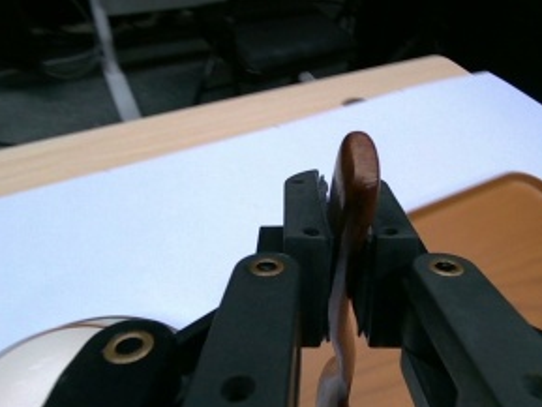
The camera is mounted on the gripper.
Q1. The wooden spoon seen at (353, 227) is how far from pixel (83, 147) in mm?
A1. 480

